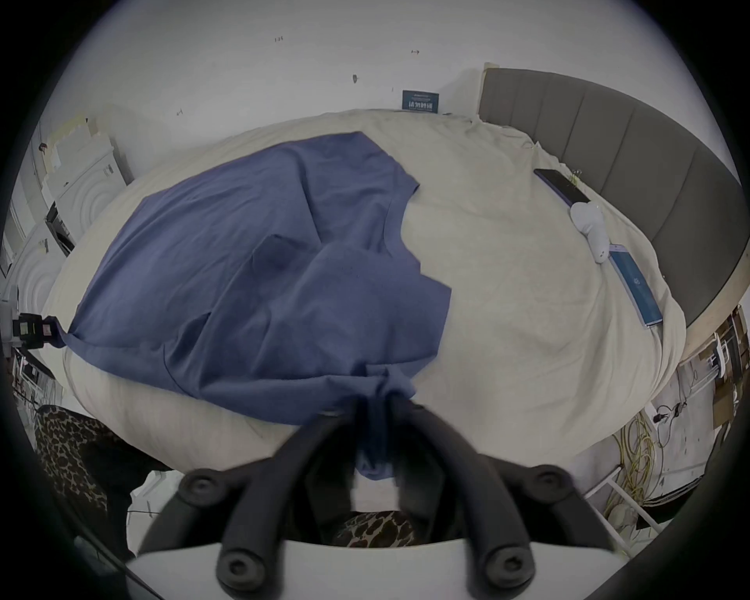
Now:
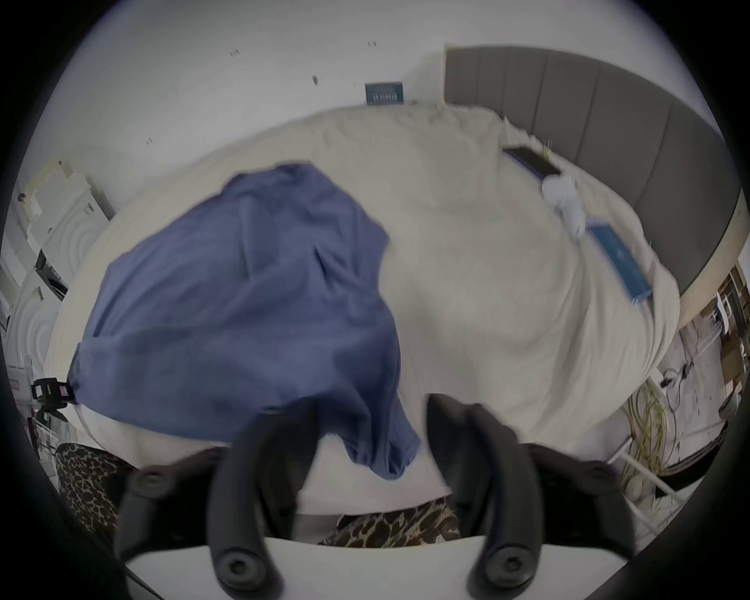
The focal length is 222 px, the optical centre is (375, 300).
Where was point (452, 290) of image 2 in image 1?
[493, 288]
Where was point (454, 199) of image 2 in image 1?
[492, 206]
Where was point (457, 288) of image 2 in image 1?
[498, 287]
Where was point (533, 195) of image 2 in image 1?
[562, 216]
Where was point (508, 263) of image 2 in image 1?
[541, 272]
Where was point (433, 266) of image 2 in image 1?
[476, 264]
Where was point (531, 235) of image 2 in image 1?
[561, 251]
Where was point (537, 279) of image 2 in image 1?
[566, 290]
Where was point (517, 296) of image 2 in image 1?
[550, 302]
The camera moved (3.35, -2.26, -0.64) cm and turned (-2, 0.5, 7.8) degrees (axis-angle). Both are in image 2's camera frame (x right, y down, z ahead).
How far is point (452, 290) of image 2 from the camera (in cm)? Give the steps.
In image 1: (493, 288)
Lens distortion: too large to triangulate
Estimated depth ≈ 18.7 cm
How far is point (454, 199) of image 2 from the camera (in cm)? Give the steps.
In image 1: (492, 206)
Lens distortion: too large to triangulate
Estimated depth ≈ 25.4 cm
